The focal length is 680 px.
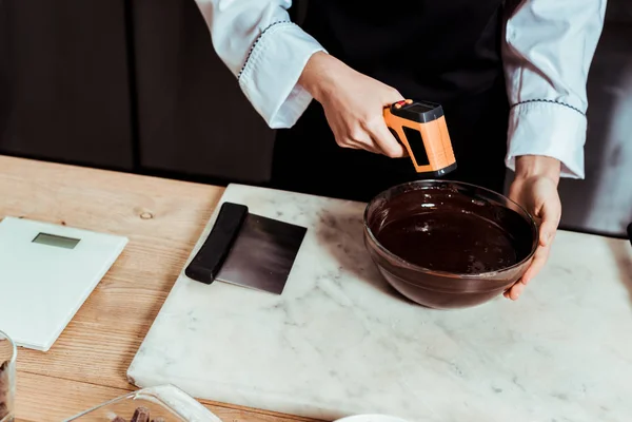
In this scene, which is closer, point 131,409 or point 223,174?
point 131,409

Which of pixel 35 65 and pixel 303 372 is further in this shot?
pixel 35 65

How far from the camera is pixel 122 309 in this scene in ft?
2.65

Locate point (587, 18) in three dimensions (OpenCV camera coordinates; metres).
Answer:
(0.40, -0.28, 1.01)

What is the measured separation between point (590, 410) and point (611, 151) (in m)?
1.04

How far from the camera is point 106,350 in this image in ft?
2.47

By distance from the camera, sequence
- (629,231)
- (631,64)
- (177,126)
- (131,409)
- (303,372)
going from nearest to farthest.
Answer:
(131,409)
(303,372)
(629,231)
(631,64)
(177,126)

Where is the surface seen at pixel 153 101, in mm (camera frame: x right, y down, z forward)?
(-415, -278, 1737)

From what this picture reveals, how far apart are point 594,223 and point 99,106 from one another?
130 cm

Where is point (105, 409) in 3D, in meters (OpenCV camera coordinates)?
(-0.18, 0.17, 0.58)

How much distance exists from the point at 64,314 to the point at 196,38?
3.29 ft

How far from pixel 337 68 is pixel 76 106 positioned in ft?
3.68

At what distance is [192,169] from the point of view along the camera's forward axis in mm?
1831

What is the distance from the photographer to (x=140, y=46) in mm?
1671

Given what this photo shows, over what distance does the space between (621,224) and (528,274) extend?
103cm

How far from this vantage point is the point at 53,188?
3.34 feet

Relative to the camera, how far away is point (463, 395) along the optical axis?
0.71 meters

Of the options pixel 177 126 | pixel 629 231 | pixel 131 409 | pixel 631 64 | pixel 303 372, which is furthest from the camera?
pixel 177 126

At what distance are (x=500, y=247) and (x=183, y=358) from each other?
40cm

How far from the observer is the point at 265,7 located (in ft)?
3.01

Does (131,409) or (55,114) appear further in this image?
(55,114)

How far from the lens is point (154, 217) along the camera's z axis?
38.4 inches

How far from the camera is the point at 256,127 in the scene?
5.58 ft
